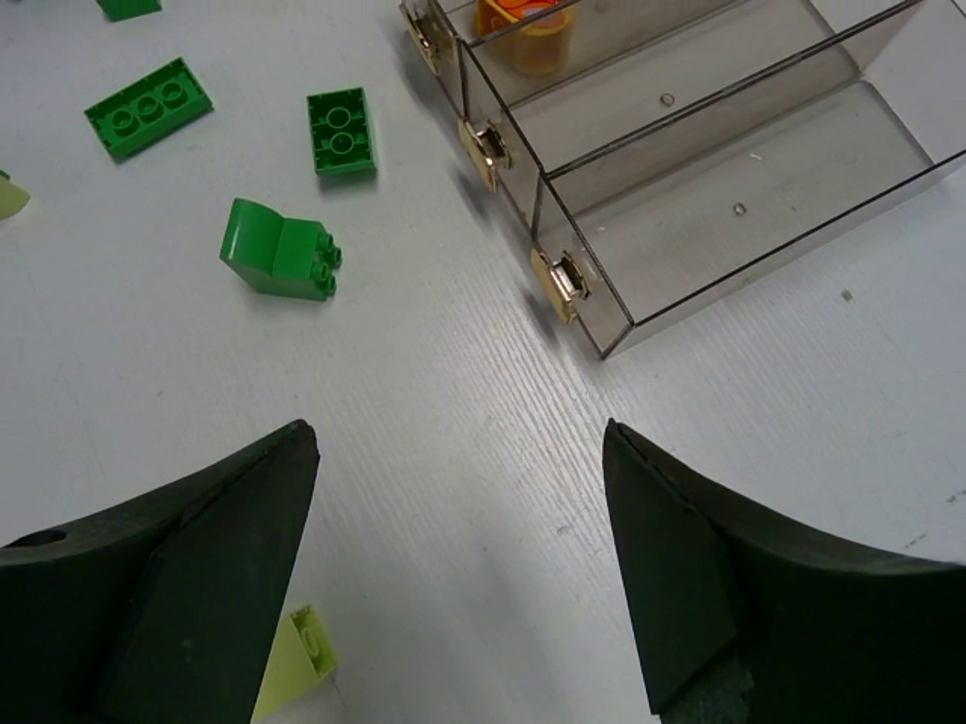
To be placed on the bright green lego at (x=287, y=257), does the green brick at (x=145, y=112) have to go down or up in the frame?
down
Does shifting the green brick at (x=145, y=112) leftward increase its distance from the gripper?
yes
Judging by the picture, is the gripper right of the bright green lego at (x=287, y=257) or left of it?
right
